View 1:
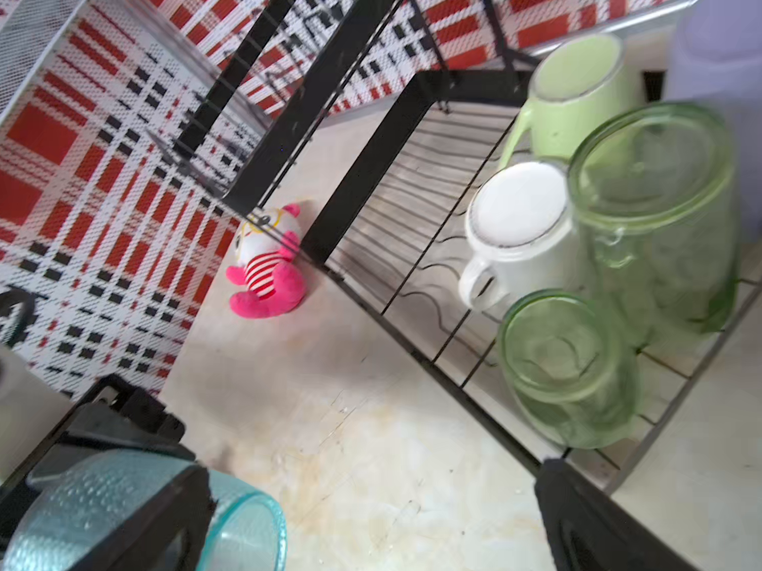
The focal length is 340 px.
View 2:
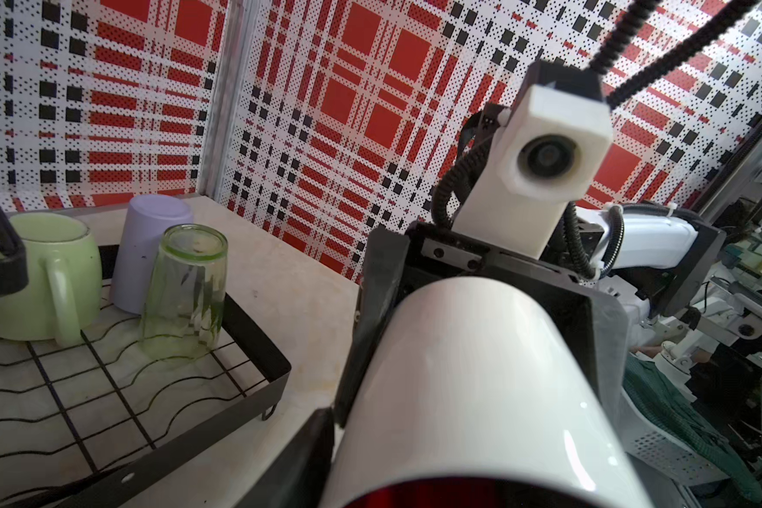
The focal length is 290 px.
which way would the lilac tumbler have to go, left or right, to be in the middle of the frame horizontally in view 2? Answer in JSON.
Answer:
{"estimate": "right"}
